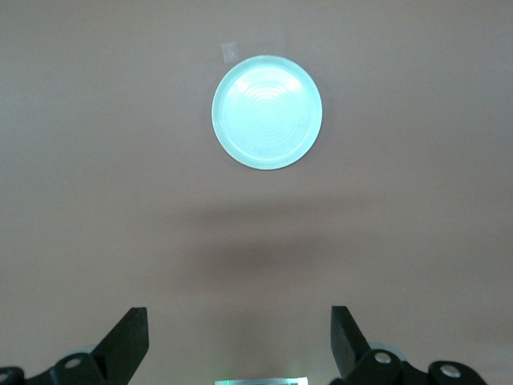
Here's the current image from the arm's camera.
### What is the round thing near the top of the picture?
A pale turquoise plate or lid

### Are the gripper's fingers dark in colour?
Yes, they're black.

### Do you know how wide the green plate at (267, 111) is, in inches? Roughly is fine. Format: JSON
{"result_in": 7}

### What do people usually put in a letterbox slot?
Mail, such as letters

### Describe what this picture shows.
A round, pale turquoise dish-like object sits on a plain greyish surface, with two black gripper fingers at the bottom and the edge of something shiny between them.

